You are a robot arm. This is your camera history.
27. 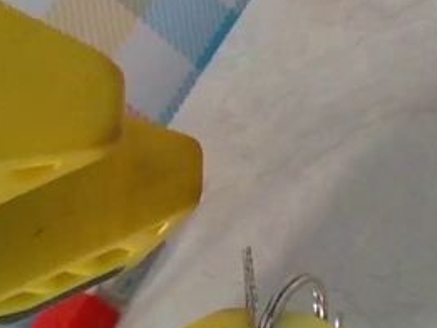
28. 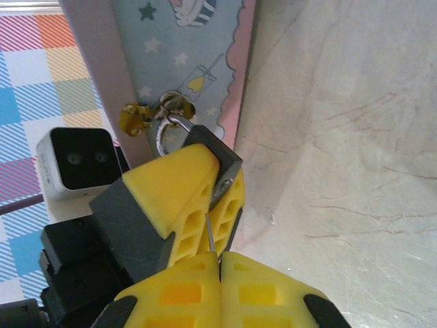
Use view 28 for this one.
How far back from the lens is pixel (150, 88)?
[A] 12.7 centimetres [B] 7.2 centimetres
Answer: A
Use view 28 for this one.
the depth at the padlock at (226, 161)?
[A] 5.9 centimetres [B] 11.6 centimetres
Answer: B
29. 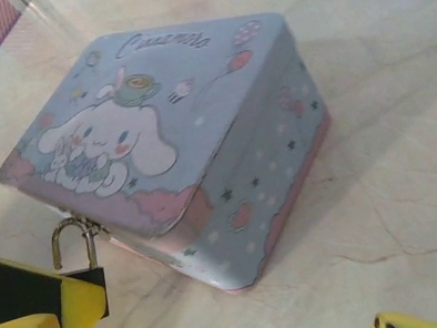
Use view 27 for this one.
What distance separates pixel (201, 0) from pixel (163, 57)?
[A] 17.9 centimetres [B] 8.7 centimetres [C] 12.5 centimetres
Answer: B
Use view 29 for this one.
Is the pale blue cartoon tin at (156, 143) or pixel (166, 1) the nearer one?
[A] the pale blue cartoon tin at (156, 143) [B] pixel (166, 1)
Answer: A
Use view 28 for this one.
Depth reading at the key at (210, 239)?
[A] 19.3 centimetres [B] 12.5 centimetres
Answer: B
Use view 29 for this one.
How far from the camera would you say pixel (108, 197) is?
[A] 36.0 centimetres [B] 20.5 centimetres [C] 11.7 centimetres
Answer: B
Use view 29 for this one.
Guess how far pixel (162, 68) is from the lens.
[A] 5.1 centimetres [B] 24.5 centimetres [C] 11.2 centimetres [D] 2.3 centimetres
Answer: B
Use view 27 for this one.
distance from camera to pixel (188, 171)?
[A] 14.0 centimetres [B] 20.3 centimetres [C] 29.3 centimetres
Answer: A
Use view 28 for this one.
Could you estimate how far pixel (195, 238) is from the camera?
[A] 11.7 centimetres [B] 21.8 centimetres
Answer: A
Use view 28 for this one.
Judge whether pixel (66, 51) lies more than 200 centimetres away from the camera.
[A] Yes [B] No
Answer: B
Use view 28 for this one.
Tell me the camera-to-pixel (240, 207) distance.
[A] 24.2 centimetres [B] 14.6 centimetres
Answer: B
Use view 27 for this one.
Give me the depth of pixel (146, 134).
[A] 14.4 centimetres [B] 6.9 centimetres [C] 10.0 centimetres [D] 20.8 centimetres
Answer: A
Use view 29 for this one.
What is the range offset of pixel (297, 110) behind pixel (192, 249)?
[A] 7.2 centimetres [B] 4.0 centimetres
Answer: B
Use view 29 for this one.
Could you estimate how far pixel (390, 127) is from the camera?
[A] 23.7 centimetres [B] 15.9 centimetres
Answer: A
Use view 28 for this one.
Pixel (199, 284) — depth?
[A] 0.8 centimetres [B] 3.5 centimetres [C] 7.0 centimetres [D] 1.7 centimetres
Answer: C
